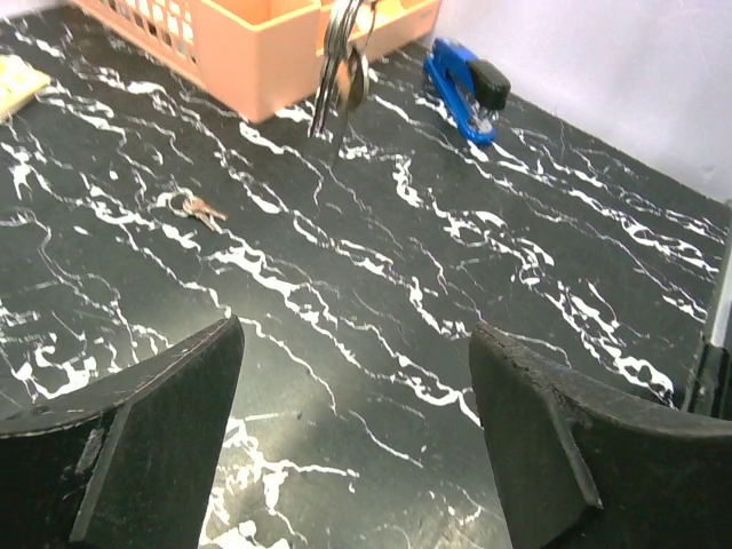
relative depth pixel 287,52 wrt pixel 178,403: 289 millimetres
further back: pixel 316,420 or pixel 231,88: pixel 231,88
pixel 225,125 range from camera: 411 millimetres
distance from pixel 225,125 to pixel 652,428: 416 millimetres
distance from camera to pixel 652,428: 65 millimetres
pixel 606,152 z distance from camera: 496 millimetres
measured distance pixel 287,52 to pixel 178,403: 369 millimetres
